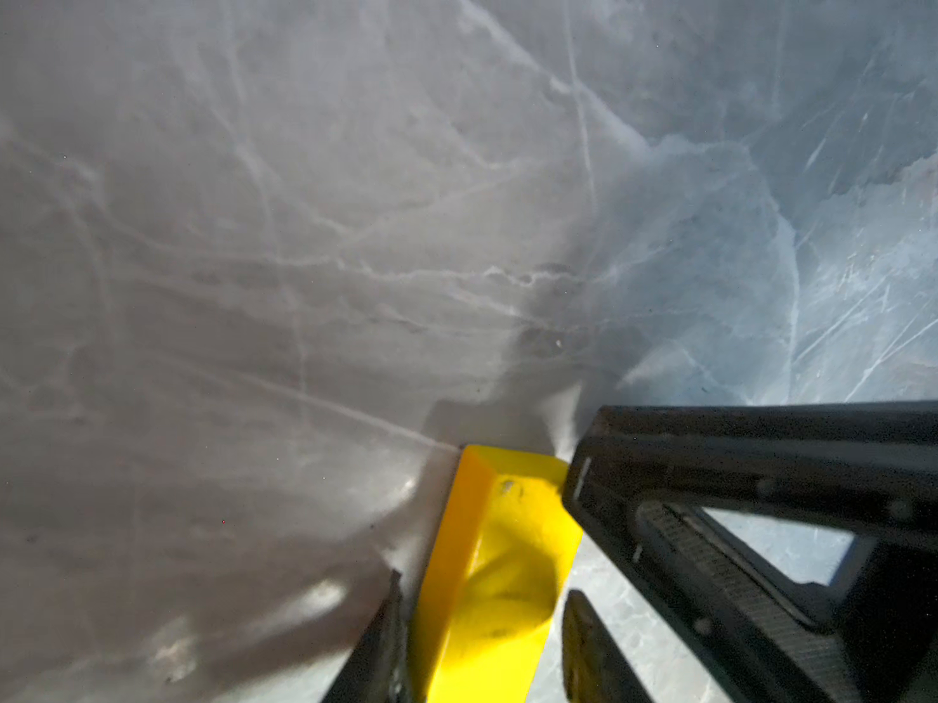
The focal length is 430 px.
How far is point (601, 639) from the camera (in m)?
0.078
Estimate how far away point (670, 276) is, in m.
0.114
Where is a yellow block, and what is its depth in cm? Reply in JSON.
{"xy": [507, 542], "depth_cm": 8.9}
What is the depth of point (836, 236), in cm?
14.8
